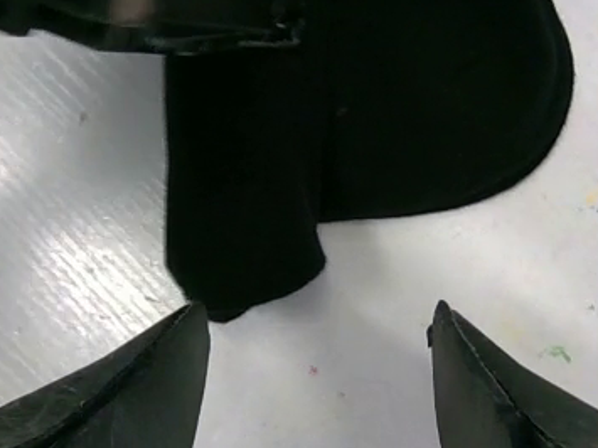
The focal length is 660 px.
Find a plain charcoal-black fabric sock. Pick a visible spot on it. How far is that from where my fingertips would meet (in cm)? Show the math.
Where the fingertips would meet: at (316, 325), depth: about 14.9 cm
Plain charcoal-black fabric sock: at (418, 98), depth: about 20.9 cm
Ahead = object depth - fingertip depth = 20.9 - 14.9 = 6.0 cm
Right of the fingertips: about 3.0 cm
Down from the fingertips: about -6.4 cm
Straight-line distance = sqrt(ahead^2 + right^2 + down^2) = sqrt(6.0^2 + 3.0^2 + (-6.4)^2) = 9.3 cm
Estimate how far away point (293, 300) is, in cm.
21.0
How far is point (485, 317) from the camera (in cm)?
21.2
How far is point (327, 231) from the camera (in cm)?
21.1
